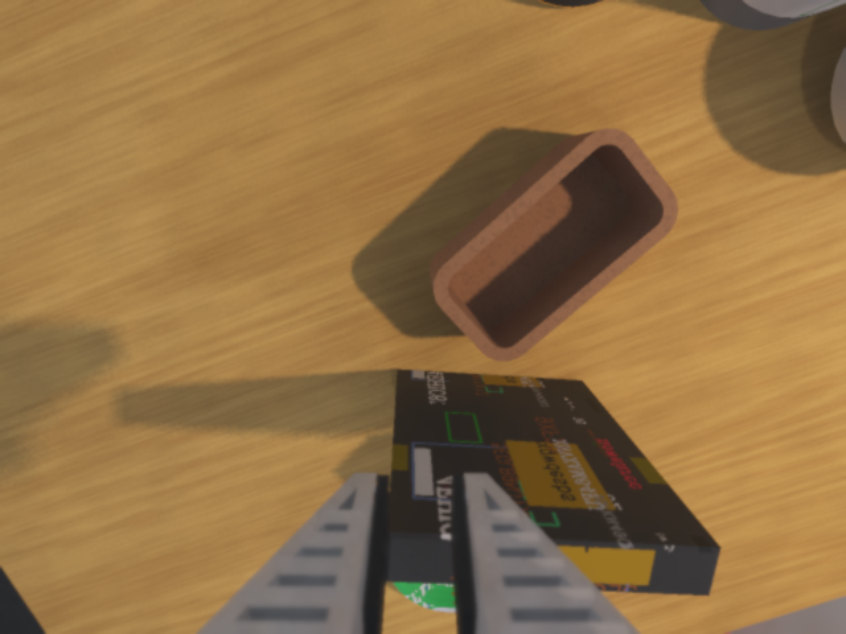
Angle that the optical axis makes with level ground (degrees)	75
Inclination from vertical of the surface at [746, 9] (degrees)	1
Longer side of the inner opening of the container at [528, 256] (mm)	62
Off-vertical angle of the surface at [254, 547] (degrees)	90
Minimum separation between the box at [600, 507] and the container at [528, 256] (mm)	15
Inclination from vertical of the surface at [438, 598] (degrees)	39
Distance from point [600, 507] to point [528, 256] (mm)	87
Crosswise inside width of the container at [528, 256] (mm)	28
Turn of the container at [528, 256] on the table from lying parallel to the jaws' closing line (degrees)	42
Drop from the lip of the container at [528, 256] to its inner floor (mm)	24
